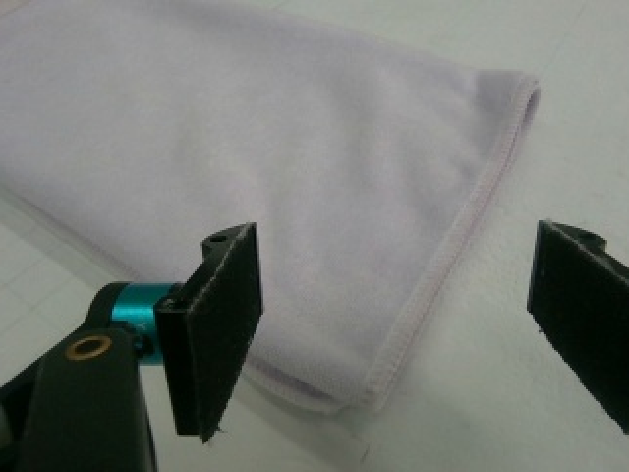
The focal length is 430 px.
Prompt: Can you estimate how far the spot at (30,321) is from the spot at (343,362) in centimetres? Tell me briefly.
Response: They're about 11.9 centimetres apart.

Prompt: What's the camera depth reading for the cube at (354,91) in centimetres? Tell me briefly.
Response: I can't spot any cube.

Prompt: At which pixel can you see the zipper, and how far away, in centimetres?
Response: The camera can't see the zipper from here.

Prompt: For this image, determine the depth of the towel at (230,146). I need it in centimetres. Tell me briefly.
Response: Its depth is about 22.7 centimetres.

